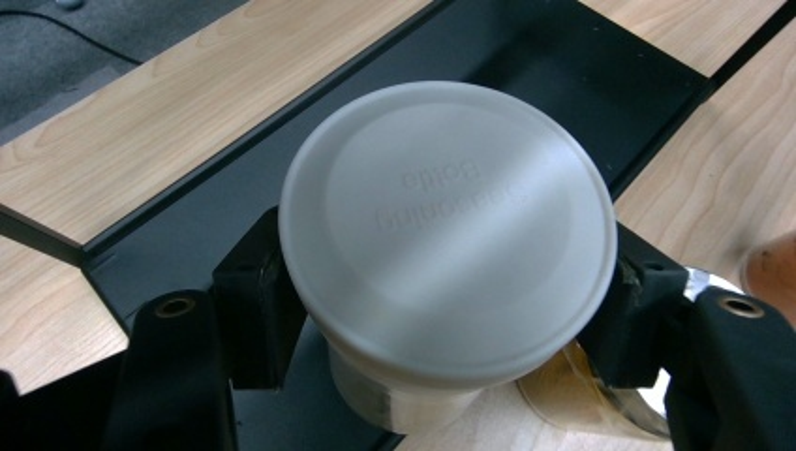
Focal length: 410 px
Before I do anything, I need to know how wide the white-lidded jar at (449, 226) is. [centimeters] No need to be exact. Format: JSON
Answer: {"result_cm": 6}
What is the depth value of the white-lidded jar at (449, 226)? [centimeters] No need to be exact. Format: JSON
Answer: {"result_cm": 8}
